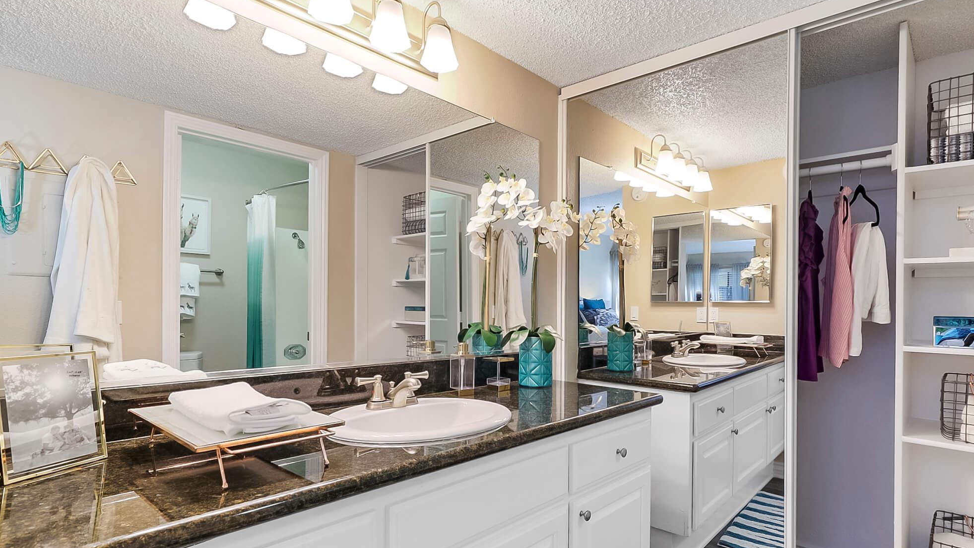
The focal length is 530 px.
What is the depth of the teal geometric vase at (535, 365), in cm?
209.4
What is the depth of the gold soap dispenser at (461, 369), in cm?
202.9
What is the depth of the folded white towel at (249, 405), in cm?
110.6
